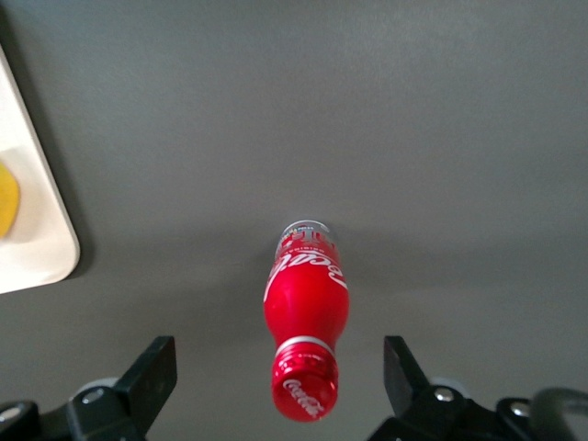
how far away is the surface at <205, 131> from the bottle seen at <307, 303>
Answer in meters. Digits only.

0.182

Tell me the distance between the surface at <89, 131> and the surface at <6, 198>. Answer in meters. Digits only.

0.088

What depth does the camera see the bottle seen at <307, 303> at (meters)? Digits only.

0.162

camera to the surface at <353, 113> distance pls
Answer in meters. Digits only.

0.278

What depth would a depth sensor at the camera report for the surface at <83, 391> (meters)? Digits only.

0.100

